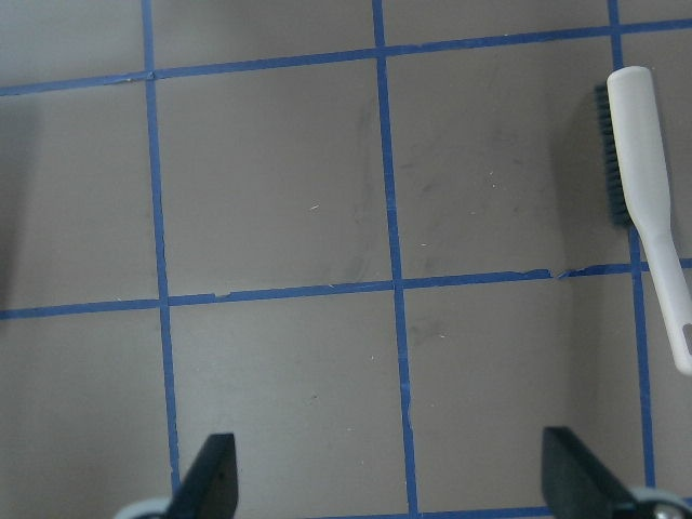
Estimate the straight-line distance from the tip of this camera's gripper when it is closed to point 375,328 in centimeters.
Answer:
35.6

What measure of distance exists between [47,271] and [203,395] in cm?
21.4

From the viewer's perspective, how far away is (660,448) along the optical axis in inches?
19.70

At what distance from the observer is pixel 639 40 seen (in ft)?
1.64

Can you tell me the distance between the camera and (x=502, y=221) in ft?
1.67

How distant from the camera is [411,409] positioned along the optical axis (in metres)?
0.51

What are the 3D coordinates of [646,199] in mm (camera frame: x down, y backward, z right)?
(-55, -447, 267)

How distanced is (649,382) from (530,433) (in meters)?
0.13

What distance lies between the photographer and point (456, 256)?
51.1cm

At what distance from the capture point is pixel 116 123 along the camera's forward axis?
529 millimetres

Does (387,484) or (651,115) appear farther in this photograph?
(387,484)

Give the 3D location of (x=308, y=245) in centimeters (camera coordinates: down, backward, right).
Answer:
(-1.6, -51.9, -4.0)

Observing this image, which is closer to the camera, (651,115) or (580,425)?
(651,115)

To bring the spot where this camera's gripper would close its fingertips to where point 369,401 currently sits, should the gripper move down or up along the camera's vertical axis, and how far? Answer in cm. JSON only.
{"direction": "down", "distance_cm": 8.7}

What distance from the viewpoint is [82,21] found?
0.53m

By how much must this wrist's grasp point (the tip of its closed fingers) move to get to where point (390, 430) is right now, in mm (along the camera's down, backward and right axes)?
(117, -355, 32)

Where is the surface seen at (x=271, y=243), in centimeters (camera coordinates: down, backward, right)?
(-1.8, -52.1, -7.8)

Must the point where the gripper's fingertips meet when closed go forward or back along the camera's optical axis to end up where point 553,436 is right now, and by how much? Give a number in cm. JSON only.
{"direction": "back", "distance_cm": 2.1}

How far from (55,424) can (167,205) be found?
0.26 metres

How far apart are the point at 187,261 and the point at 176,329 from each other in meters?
0.07

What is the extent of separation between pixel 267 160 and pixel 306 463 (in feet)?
1.04

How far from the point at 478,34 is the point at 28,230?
0.51 meters

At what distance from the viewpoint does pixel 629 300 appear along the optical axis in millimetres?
501

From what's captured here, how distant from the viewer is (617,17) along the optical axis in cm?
50.0
